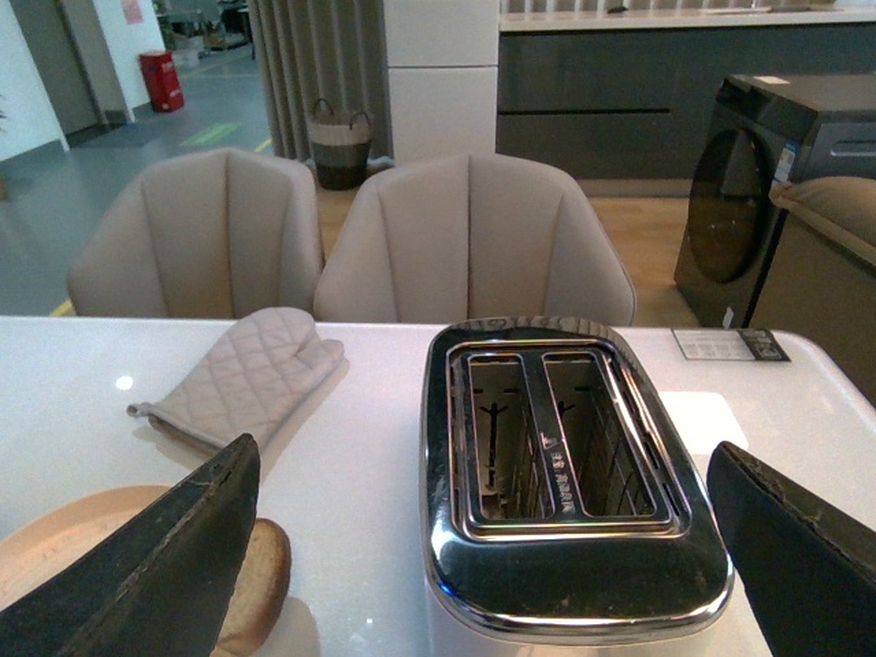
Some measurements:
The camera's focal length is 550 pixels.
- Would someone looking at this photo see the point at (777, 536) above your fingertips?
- No.
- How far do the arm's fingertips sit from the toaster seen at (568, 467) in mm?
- Close to 220 mm.
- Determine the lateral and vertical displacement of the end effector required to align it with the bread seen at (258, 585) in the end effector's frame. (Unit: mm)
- Move the gripper 132 mm left and 266 mm down.
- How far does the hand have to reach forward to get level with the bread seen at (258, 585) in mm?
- The bread seen at (258, 585): 160 mm.
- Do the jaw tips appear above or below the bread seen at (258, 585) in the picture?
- The jaw tips appear above the bread seen at (258, 585) in the picture.
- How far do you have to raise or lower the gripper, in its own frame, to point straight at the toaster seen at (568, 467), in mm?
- The up/down move of the end effector in its own frame that lines it up with the toaster seen at (568, 467) is 147 mm down.
